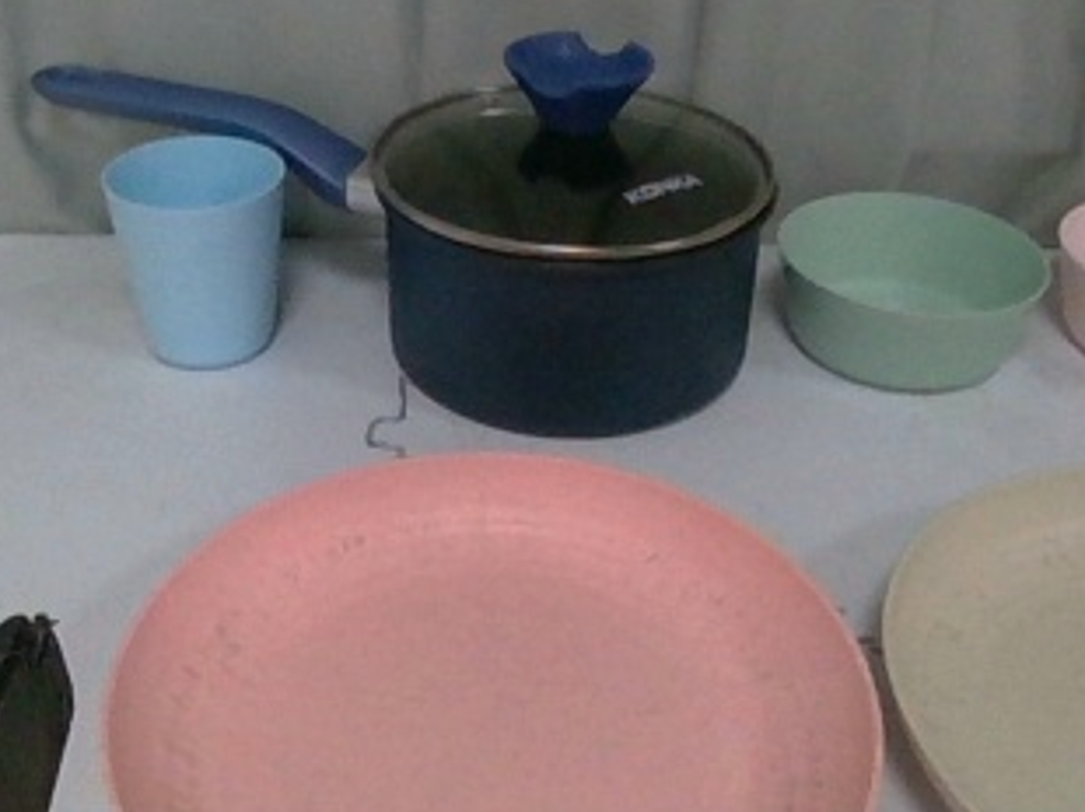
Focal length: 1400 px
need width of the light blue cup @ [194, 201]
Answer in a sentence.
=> My estimate is 0.064 m.
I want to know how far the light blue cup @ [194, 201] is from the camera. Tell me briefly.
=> 0.621 m from the camera.
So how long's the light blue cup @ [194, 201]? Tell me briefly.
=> Roughly 0.102 m.
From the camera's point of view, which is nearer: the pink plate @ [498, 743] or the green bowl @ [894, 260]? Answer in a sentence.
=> The pink plate sits closer.
